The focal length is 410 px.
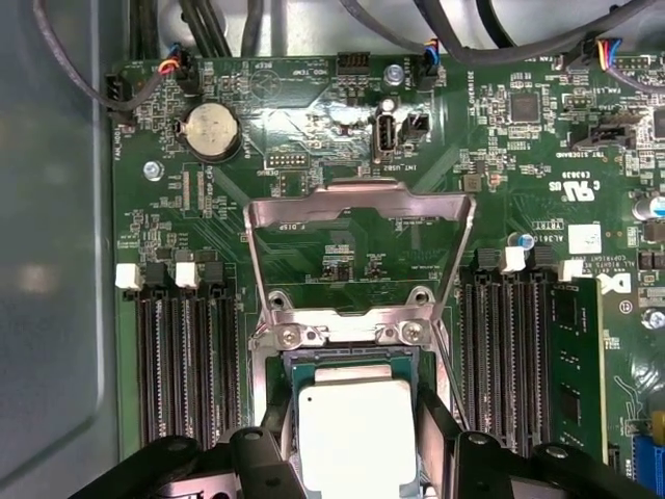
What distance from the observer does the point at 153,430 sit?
155 mm

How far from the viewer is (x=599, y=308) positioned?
12.9cm

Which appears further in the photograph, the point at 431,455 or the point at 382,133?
the point at 382,133

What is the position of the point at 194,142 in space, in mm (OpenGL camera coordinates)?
(-51, 43, -153)

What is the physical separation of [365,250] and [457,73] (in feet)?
0.259

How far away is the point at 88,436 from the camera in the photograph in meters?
0.141

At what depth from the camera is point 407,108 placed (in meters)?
0.161

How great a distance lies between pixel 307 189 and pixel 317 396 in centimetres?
7.7

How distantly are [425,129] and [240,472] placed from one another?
0.415 ft

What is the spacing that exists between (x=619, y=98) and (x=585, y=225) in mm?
53

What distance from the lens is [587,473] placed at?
89mm

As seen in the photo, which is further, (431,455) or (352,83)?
(352,83)

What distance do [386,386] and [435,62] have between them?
4.57 inches

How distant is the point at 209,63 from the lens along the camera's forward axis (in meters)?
0.160

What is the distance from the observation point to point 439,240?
6.32 inches

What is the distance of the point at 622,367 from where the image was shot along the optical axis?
0.161 m

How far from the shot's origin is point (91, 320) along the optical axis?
0.476ft

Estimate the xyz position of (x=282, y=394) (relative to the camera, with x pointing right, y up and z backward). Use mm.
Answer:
(-18, -51, -153)

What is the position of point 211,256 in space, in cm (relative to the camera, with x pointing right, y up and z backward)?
(-4.6, 0.0, -15.8)

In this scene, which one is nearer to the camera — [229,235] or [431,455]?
[431,455]

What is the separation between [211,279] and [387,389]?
73mm
